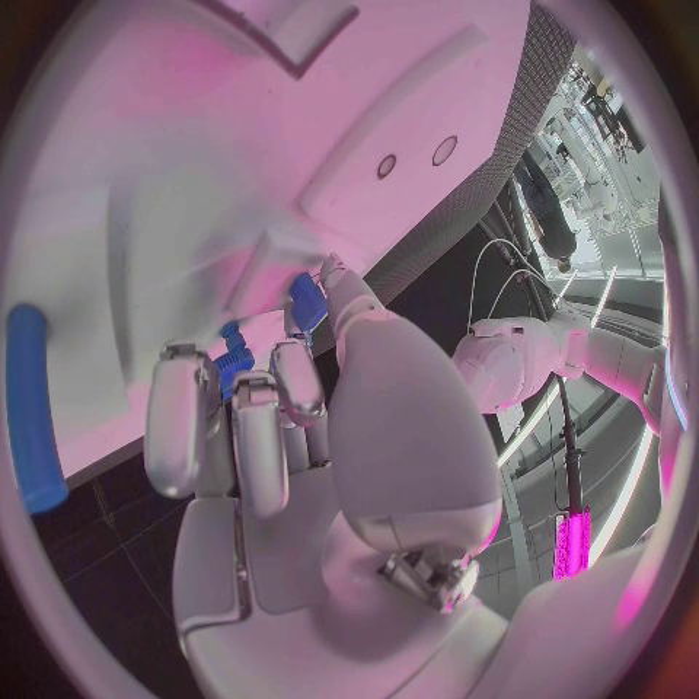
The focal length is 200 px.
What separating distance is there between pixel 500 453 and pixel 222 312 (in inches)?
54.16

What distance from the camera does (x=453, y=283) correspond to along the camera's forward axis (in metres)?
0.775

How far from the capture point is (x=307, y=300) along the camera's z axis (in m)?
0.124

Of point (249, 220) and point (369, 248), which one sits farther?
point (369, 248)

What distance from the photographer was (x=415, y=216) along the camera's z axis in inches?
6.38

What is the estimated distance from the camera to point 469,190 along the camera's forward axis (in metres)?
0.202

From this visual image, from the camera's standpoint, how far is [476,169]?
16.1 centimetres

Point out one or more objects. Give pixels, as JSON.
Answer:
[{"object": "blue cylinder", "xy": [34, 409]}, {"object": "board", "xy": [203, 131]}]

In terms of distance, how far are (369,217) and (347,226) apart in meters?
0.018

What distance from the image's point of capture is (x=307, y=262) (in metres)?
0.119

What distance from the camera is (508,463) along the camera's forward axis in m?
1.851

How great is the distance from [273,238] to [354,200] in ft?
0.150

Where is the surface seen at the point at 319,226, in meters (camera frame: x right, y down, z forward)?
(-0.013, -0.056, 0.104)

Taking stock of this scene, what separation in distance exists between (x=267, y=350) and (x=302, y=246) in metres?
0.150

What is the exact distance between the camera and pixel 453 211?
0.241 m

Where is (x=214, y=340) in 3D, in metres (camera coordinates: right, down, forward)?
(-0.093, -0.005, 0.124)

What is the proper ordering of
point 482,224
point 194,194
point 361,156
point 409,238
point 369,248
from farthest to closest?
point 482,224
point 409,238
point 369,248
point 361,156
point 194,194

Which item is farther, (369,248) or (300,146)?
(369,248)
